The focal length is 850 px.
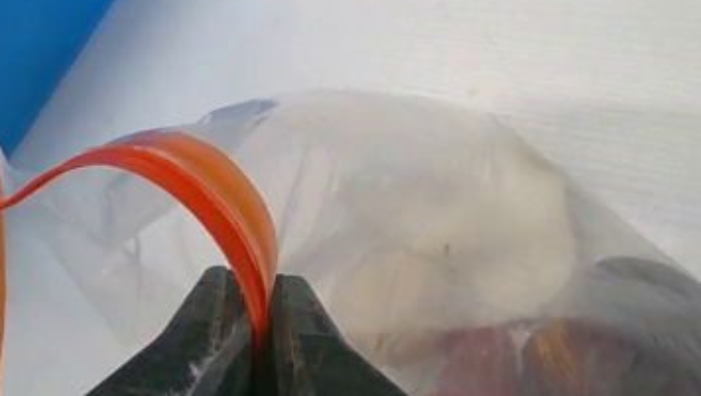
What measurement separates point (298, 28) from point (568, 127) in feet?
0.481

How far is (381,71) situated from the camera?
41.1 centimetres

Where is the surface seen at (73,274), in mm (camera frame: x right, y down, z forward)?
(-147, 41, 439)

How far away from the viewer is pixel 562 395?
325 millimetres

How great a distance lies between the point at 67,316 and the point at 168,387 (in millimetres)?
370

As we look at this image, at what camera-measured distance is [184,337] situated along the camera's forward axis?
0.110 m

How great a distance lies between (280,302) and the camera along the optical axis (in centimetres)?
12.4

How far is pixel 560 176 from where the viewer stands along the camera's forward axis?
363 millimetres

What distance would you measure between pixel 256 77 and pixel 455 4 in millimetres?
106

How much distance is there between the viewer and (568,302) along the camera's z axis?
0.337 m

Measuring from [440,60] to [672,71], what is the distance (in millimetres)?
99

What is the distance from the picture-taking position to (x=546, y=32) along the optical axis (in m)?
0.386

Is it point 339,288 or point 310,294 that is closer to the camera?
point 310,294

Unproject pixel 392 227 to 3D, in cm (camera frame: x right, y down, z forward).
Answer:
(1.7, 1.3, 37.2)

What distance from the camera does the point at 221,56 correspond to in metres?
0.448

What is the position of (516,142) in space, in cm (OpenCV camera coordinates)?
(7.0, -2.4, 37.3)

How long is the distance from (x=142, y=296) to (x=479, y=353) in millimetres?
175

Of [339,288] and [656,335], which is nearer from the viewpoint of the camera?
[656,335]

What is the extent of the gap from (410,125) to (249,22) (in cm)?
11.8

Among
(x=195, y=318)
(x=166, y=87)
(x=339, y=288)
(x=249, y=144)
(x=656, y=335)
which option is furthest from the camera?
(x=166, y=87)

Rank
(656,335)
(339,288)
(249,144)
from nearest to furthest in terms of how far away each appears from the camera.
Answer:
(656,335) < (339,288) < (249,144)

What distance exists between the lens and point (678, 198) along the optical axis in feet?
1.140

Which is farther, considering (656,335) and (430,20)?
(430,20)
